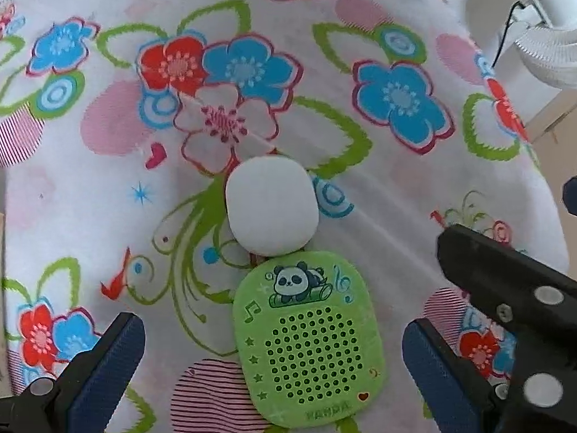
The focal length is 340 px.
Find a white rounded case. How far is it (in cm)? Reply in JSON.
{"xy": [272, 205], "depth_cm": 17.6}
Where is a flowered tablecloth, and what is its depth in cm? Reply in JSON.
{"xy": [379, 19], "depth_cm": 25.4}
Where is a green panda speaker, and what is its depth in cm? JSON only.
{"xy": [310, 343], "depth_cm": 16.3}
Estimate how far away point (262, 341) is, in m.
0.163
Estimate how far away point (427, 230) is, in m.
0.194
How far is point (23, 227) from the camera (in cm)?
17.8
